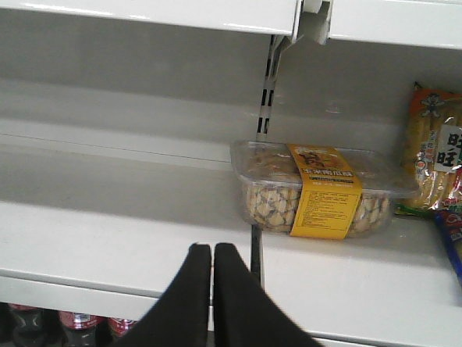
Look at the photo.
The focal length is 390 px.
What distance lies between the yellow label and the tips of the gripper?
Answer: 0.390m
